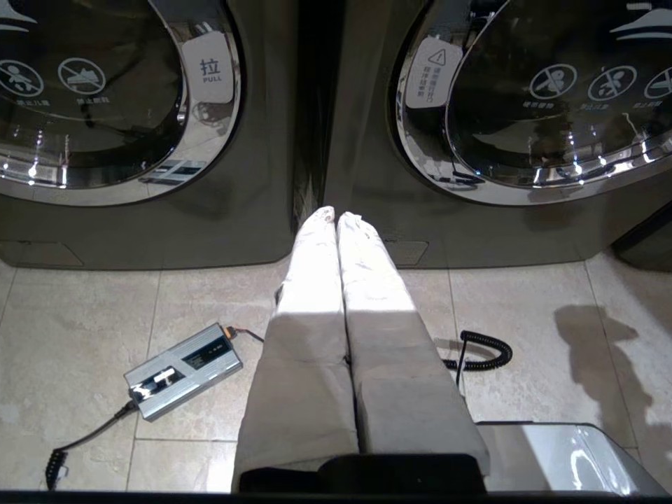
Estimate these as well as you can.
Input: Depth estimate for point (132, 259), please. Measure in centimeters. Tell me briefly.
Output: Estimated at 93.7 centimeters.
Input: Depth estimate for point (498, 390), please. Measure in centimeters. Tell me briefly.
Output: Estimated at 97.3 centimeters.
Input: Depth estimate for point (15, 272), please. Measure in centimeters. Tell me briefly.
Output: Estimated at 96.6 centimeters.
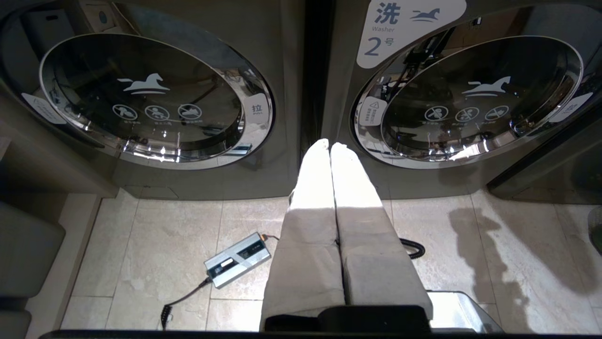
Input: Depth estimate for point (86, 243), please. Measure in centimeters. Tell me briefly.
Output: Estimated at 111.9 centimeters.
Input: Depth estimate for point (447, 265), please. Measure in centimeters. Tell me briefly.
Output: Estimated at 111.4 centimeters.
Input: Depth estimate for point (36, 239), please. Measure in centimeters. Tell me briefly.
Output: Estimated at 99.1 centimeters.
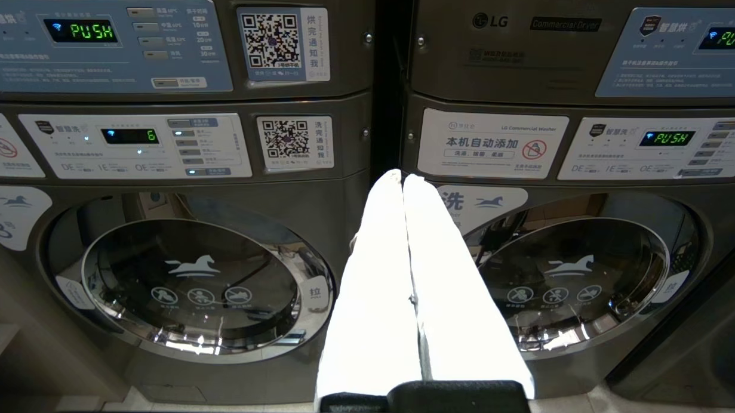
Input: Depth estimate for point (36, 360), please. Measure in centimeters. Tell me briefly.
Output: Estimated at 95.0 centimeters.
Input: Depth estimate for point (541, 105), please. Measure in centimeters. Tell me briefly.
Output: Estimated at 50.5 centimeters.
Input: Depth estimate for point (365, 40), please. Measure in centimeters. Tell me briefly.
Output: Estimated at 47.3 centimeters.
